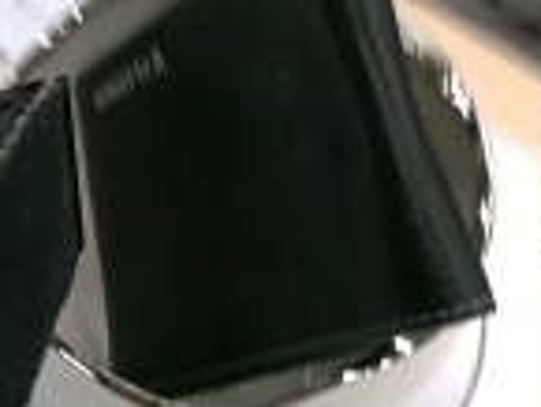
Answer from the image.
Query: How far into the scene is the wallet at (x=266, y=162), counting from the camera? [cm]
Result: 18.2
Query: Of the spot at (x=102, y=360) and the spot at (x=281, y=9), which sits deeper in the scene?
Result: spot at (x=102, y=360)
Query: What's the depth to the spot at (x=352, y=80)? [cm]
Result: 16.4
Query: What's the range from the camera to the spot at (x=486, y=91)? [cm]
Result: 38.1
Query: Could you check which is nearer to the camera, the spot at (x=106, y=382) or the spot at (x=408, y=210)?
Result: spot at (x=408, y=210)
